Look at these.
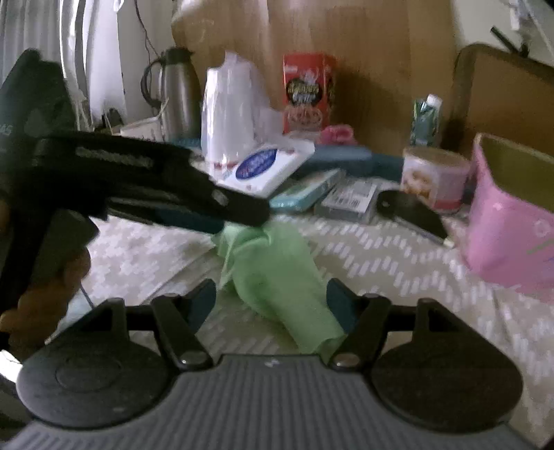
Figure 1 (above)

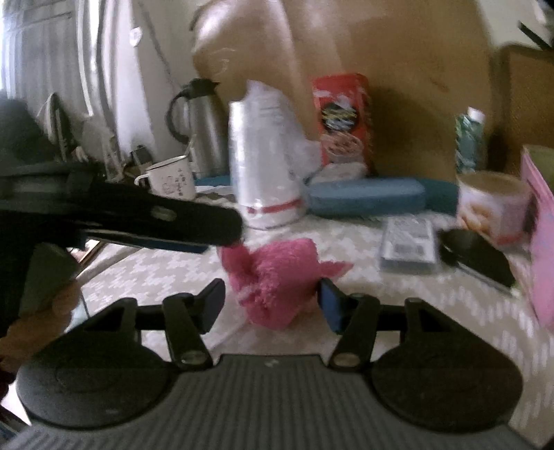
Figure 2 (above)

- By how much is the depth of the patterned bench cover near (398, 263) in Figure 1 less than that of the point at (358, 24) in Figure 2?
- 7.6 inches.
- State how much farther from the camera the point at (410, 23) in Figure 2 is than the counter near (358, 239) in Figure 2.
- About 2.5 inches.
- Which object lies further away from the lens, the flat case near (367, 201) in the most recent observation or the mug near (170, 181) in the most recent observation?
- The mug.
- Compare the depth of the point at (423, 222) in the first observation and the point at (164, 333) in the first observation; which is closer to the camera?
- The point at (164, 333) in the first observation.
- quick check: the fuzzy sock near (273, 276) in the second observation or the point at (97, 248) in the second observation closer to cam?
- The fuzzy sock near (273, 276) in the second observation.
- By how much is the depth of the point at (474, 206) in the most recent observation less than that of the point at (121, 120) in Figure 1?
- 21.3 inches.
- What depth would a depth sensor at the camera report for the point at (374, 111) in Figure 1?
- About 18.3 inches.
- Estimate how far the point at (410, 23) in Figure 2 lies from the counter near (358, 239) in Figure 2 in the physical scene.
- About 16.4 inches.
